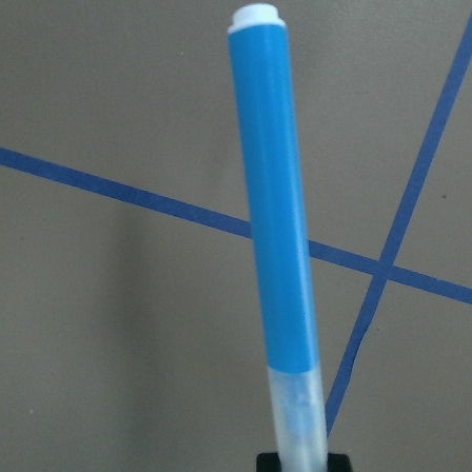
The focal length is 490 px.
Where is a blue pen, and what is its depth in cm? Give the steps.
Position in the image: (256, 34)
Edge pixels: (254, 241), (306, 236)
Size in the image = sqrt((306 - 254)^2 + (241 - 236)^2) = 52 px
Physical size ≈ 1.3 cm
Depth = focal length * physical size / size in the image = 490 * 1.3 / 52 = 12.2 cm
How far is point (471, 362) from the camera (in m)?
0.330
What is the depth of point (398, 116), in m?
0.300
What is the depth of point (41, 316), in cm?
30.1
